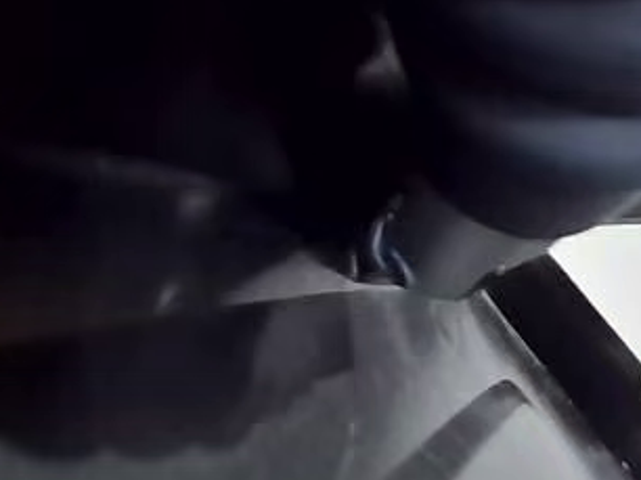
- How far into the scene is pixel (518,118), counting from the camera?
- 3.6 in
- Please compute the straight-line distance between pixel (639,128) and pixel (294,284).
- 2.3 in
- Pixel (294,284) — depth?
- 4.8 in
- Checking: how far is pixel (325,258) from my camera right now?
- 5.0 in
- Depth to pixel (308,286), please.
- 4.8 in
